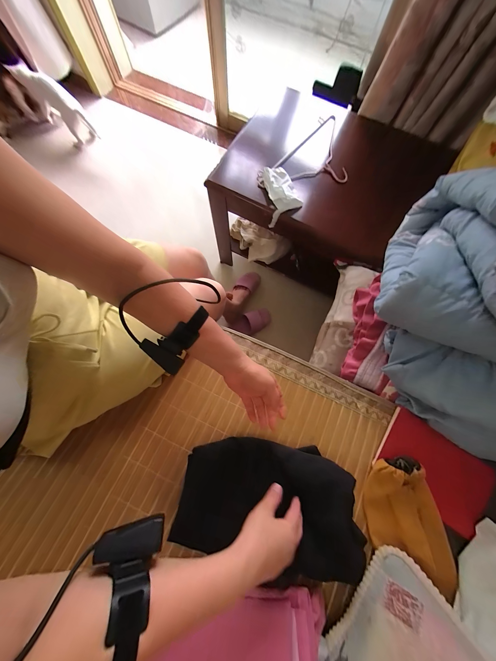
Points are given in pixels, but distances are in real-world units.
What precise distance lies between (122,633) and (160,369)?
345 mm

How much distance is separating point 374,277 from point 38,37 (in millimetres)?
1661

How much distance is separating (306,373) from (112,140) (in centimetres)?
179.5

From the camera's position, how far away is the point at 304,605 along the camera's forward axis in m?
0.338

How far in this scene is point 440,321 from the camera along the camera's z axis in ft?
1.206

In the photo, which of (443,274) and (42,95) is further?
(42,95)

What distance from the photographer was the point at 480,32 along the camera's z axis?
19.73 inches

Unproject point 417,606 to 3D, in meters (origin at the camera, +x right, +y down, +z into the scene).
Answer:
(0.242, 0.394, 0.302)

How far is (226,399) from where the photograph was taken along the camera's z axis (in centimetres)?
46.4

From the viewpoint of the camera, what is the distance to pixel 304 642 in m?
0.310

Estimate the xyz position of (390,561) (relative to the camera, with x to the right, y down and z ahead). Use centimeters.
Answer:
(23.5, 37.9, 34.7)

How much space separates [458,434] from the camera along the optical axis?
1.312ft

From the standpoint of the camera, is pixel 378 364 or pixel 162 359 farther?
pixel 378 364

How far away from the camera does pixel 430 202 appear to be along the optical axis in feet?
1.579

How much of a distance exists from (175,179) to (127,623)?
1.844 m

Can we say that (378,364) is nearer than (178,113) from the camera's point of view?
Yes

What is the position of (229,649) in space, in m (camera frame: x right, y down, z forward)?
(-0.028, 0.472, 0.313)

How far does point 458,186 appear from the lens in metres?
0.409

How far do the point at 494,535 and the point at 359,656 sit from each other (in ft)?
0.941

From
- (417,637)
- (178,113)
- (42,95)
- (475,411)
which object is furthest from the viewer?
(178,113)

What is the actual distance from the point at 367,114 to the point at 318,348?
3.002ft

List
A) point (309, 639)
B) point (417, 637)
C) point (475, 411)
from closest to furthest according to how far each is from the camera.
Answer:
1. point (417, 637)
2. point (309, 639)
3. point (475, 411)

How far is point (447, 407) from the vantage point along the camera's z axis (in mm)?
393
